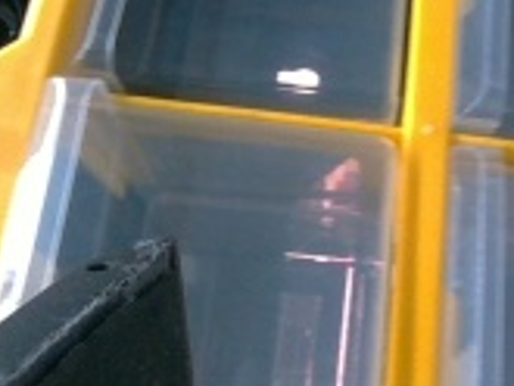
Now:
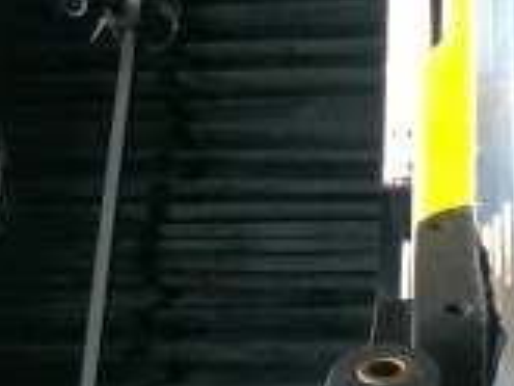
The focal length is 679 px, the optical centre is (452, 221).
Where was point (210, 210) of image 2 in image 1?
hidden
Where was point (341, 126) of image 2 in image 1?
hidden
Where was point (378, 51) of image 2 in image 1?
hidden
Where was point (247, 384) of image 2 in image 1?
out of view
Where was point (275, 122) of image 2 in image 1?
hidden
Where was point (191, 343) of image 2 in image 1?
out of view
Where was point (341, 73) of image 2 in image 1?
hidden
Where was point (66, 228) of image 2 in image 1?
out of view
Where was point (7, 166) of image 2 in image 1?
out of view
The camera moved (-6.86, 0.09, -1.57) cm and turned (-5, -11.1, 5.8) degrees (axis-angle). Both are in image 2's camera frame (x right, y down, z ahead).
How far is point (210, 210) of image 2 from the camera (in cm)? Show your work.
Match in image 1: hidden, so can't triangulate
Depth ≈ 209.0 cm
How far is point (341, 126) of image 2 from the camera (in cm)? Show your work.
Match in image 1: hidden, so can't triangulate
Depth ≈ 214.3 cm
